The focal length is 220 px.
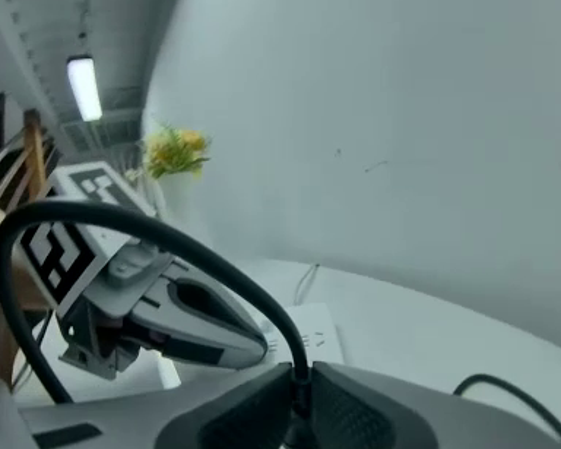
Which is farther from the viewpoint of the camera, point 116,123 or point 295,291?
point 116,123

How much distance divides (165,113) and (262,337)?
1.754 meters

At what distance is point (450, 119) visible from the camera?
227 millimetres

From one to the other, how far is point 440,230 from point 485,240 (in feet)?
0.205

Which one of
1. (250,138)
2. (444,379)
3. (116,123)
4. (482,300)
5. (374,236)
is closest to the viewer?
(444,379)

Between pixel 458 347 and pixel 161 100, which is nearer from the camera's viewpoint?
pixel 458 347

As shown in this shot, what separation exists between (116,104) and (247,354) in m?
3.652

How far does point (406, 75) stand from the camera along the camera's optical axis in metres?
0.259

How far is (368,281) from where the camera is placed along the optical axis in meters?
0.345

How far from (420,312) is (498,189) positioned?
18.2 centimetres

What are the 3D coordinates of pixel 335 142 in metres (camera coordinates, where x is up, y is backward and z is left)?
(0.150, -0.387, -0.097)

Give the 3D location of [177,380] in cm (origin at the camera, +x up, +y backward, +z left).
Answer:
(-16.4, -19.2, 11.5)

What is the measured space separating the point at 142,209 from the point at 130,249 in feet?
0.125

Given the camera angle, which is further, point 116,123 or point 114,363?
point 116,123

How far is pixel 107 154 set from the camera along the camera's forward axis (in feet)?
11.062

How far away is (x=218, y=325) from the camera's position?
15.8 cm

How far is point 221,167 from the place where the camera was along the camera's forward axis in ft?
2.668

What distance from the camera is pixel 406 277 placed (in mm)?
311

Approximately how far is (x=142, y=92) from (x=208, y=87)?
8.106ft

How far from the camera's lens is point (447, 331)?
0.186 m

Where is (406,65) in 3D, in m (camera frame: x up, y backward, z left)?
(0.231, -0.254, -0.170)

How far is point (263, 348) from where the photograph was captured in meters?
0.166

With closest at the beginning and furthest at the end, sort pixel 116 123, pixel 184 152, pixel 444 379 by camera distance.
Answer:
pixel 444 379
pixel 184 152
pixel 116 123
